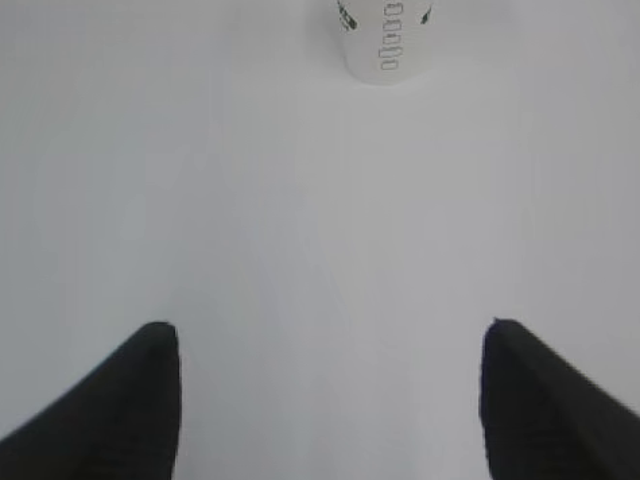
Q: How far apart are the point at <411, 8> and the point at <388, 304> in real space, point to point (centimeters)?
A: 19.9
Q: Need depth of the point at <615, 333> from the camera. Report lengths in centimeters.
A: 36.7
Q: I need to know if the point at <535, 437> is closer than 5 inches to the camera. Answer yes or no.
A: Yes
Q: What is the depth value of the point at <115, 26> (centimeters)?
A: 54.8
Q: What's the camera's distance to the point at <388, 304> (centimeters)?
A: 38.6
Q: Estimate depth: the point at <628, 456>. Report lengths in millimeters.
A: 78
